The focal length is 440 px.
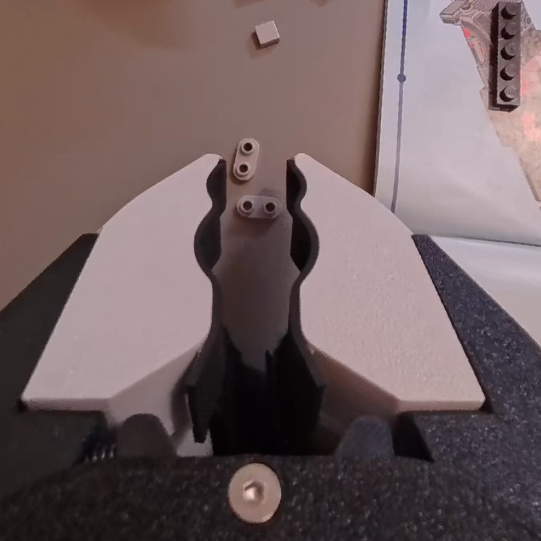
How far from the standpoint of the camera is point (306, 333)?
0.077 metres

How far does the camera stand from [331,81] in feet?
0.508

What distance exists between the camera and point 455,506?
0.056m

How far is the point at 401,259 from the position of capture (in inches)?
3.59

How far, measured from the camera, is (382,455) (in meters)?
0.063

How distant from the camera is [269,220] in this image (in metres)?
0.156

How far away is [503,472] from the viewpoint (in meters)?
0.062

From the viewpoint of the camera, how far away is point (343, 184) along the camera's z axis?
0.111 meters

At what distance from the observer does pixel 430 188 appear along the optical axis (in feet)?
0.492
